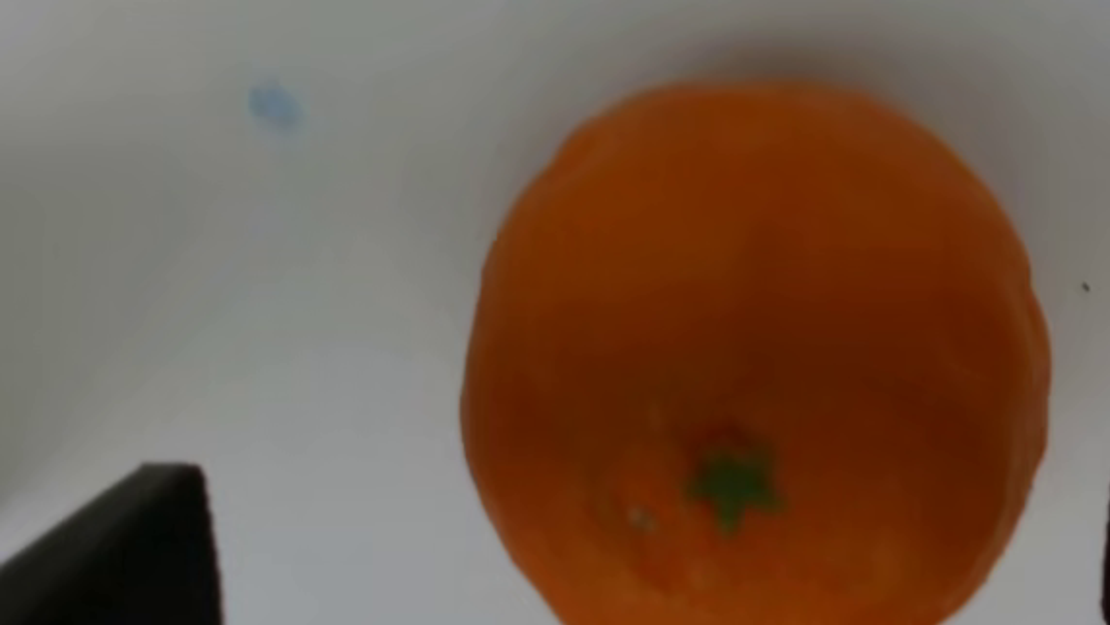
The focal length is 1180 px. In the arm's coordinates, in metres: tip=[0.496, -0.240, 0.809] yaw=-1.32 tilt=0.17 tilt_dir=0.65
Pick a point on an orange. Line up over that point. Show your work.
Orange: at (759, 367)
Spot straight below the gripper: (650, 452)
Error right in the image ≈ 0.013 m
Error up in the image ≈ 0.010 m
Image right, in the arm's axes = (cos(yaw), sin(yaw)) = (cos(-1.32), sin(-1.32)) = (0.248, -0.969)
Image up, in the arm's axes = (-sin(yaw), cos(yaw)) = (0.969, 0.248)
Move = error right × image right + error up × image up = 0.013 × (0.248, -0.969) + 0.010 × (0.969, 0.248) = (0.013, -0.010) m
New position = tip + move = (0.496, -0.240) + (0.013, -0.010) = (0.509, -0.250) m
Distance to move = √(0.013² + (-0.010)²) = 0.016 m
Already lined up (within 0.02 m)? 0.016 < 0.02, so yes
